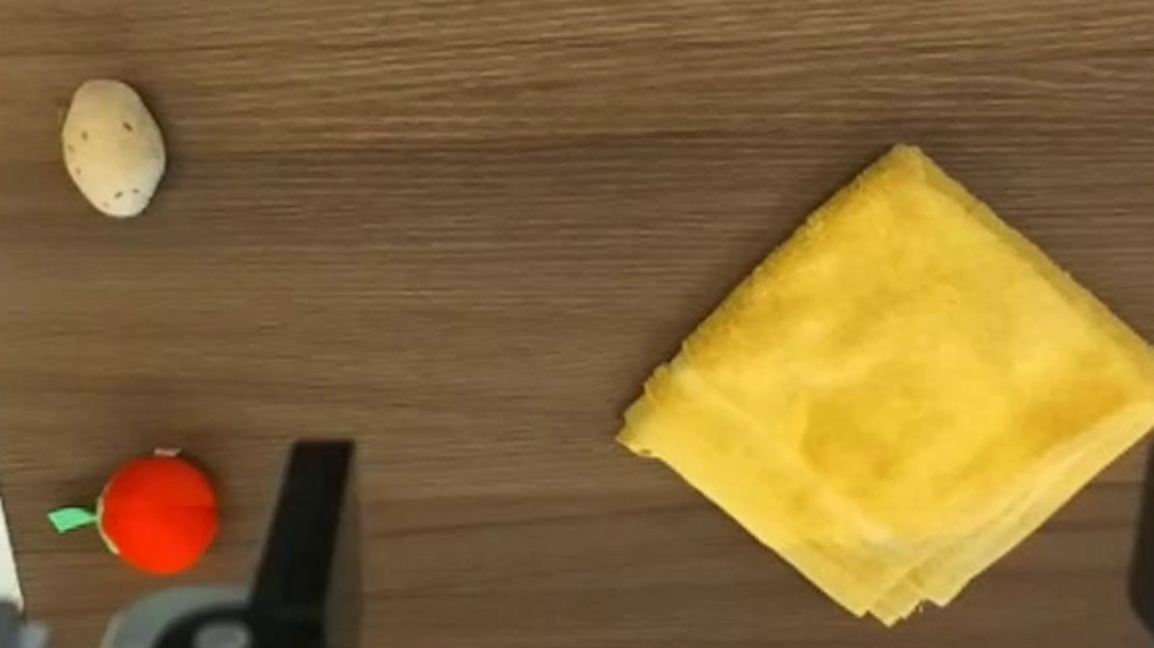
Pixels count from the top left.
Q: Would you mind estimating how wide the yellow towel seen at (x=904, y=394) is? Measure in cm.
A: 17.2
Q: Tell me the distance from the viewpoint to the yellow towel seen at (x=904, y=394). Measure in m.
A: 0.615
